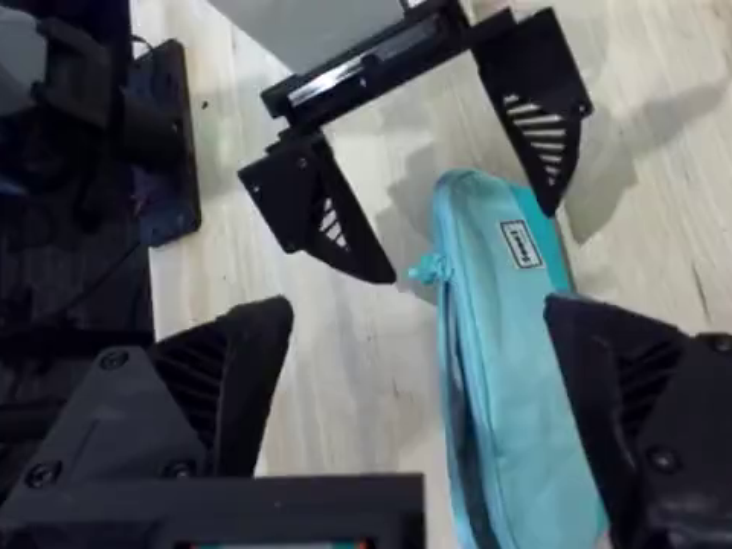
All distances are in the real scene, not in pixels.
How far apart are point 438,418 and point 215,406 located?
27.0 centimetres

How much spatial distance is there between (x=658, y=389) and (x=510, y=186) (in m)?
0.239

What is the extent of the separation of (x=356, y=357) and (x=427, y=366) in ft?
0.196

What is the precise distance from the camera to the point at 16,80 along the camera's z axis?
1.277 feet

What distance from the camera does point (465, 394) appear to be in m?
0.285

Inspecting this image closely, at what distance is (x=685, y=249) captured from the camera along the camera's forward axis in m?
0.318

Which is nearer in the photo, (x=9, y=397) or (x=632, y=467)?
(x=632, y=467)

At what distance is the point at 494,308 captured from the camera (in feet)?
0.957

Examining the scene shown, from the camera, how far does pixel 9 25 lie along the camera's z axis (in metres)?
0.385

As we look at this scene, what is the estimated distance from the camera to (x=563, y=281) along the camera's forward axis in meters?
0.323

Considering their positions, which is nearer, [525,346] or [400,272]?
[525,346]

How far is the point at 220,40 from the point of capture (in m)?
0.548

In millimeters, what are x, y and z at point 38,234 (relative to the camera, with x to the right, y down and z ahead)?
(-1226, -154, 2218)

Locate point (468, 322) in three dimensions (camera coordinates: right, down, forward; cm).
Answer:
(5.3, 2.5, 28.3)

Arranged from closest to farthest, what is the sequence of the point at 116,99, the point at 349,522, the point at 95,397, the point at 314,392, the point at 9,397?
the point at 349,522
the point at 95,397
the point at 314,392
the point at 116,99
the point at 9,397

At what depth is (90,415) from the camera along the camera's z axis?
5.09 inches

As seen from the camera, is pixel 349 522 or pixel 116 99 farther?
pixel 116 99

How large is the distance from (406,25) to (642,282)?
0.209 meters

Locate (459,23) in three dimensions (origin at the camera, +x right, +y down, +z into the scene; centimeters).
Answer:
(4.1, -11.1, 24.1)

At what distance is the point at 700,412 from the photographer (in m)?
0.113

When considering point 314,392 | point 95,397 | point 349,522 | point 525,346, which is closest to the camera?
point 349,522

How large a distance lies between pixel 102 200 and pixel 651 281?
2050mm

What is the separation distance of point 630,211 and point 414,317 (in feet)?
0.537
